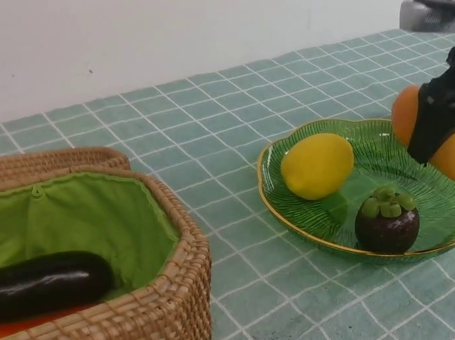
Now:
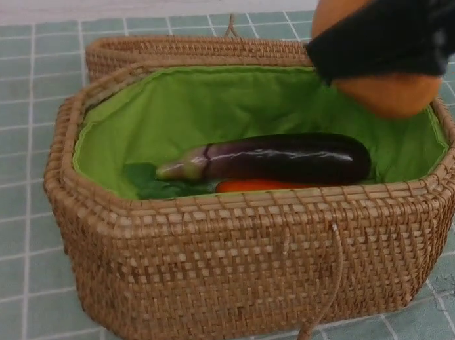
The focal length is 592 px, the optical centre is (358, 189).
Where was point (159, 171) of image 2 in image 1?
out of view
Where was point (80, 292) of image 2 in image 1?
out of view
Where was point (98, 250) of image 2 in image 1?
out of view
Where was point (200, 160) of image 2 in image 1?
out of view
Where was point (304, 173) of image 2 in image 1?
[32, 306]
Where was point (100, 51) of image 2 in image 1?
out of view
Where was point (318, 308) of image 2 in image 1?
out of view
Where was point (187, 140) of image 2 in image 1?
out of view
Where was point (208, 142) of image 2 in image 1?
out of view
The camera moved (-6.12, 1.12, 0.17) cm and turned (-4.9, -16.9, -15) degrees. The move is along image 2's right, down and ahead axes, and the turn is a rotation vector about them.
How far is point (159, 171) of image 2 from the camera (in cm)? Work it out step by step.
Match in image 1: out of view, so can't triangulate
Depth ≈ 45.0 cm
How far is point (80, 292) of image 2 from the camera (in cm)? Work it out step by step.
Match in image 1: out of view, so can't triangulate
Depth ≈ 38.6 cm
